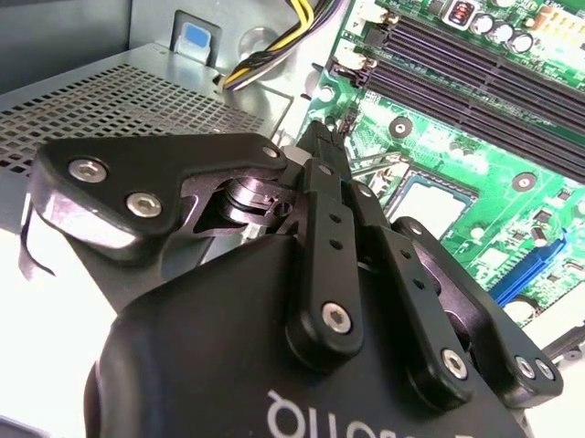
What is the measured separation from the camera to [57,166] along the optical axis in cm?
6.8

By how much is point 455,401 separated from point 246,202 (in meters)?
0.079

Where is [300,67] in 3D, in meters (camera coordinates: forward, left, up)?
(0.195, -0.005, 0.081)

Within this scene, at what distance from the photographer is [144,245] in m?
0.070

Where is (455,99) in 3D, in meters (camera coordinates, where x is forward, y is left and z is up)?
(0.176, -0.081, 0.058)

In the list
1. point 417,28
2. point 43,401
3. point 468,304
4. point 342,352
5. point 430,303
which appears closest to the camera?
point 342,352

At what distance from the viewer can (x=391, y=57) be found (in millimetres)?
174

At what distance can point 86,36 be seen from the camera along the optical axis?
0.175 meters

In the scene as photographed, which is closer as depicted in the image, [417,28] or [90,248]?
[90,248]

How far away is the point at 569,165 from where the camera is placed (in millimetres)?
183

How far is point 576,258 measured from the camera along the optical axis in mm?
219

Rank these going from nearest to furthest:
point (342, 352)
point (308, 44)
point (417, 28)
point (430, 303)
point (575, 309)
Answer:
point (342, 352) → point (430, 303) → point (417, 28) → point (308, 44) → point (575, 309)

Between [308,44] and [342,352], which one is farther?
[308,44]

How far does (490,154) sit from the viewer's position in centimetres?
19.4

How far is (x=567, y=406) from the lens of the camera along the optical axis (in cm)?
28.3

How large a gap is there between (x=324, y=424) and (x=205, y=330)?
0.024m

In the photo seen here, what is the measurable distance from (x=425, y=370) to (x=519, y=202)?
6.97 inches

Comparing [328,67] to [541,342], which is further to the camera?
[541,342]

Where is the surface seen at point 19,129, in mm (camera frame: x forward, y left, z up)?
(109, 83, 27)

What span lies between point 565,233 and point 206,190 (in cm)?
20.2

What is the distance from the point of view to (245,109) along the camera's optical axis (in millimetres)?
185

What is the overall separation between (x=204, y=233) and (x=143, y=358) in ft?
0.194

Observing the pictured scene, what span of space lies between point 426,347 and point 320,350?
0.024m
